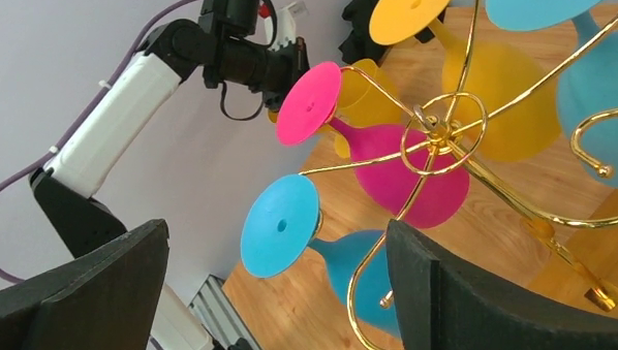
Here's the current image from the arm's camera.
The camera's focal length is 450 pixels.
### how far away is the spot at x=539, y=335 from the camera in this shot
Tell me briefly.
It's 2.3 inches away.

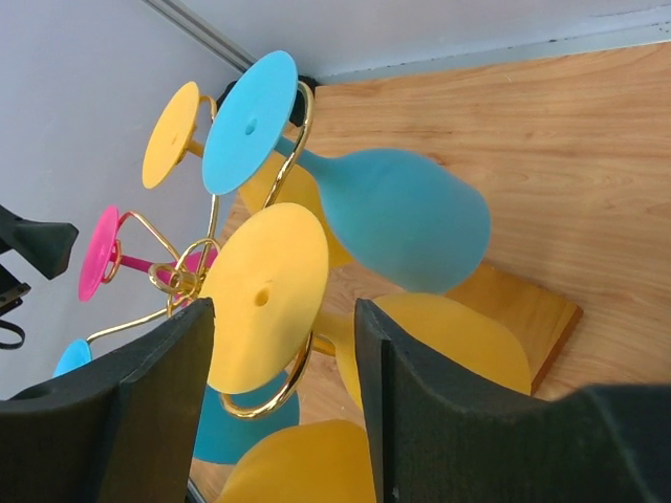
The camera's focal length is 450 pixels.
### how far away is the spot at x=279, y=79 from the camera in this shot
Tell me briefly.
It's 8.2 inches away.

